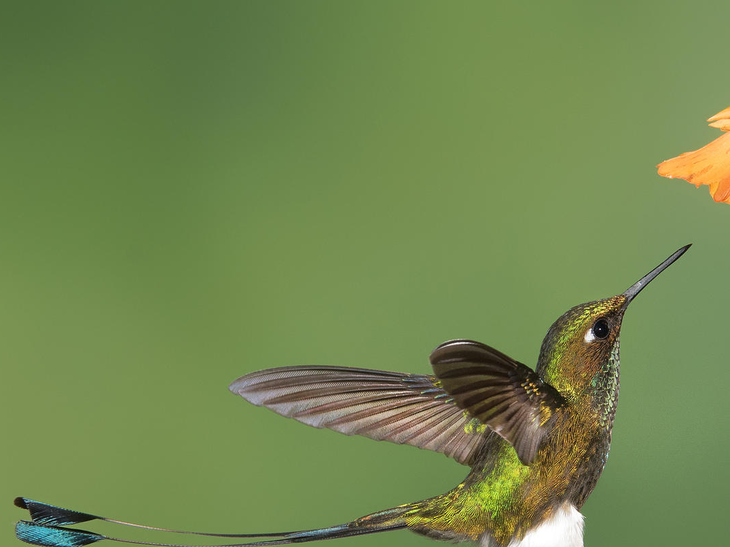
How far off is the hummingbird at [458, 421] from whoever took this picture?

22.2 cm

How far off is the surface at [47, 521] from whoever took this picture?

18.1 cm

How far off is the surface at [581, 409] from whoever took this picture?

20.4 cm

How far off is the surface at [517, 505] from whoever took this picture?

21.8 cm

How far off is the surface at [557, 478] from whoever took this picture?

20.9 cm

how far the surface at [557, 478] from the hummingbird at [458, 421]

2.3 cm

